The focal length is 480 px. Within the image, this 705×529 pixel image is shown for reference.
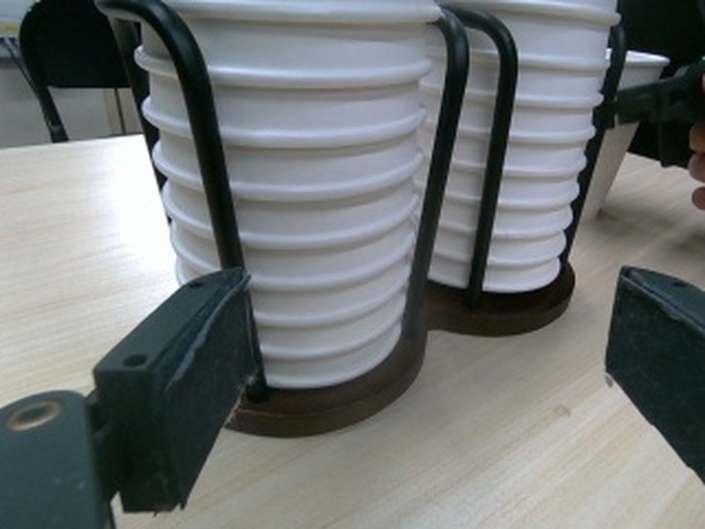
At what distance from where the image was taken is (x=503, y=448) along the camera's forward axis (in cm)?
16.1

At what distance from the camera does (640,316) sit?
85mm

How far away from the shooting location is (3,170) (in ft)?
1.199

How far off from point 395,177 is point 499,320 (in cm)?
10.0

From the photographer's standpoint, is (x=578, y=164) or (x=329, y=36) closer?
(x=329, y=36)

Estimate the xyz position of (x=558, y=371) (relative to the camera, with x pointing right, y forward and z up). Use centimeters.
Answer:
(8.6, 19.4, -4.5)

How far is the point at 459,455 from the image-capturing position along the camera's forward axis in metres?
0.158

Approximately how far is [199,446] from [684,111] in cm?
28.2

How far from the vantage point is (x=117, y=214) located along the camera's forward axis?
0.310 m

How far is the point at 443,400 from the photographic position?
0.179 metres

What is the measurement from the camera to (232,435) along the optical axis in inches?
6.41

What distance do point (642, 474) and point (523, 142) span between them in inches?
4.88

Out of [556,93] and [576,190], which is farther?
[576,190]

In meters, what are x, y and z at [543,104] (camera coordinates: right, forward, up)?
(0.071, 0.173, 0.059)

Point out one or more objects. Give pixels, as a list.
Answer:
- black wire uprights (208, 166)

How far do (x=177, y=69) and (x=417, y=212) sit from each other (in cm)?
9.3

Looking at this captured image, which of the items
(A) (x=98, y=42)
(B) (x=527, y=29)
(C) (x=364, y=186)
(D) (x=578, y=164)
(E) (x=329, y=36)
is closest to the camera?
(E) (x=329, y=36)

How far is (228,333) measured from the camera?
0.089 metres
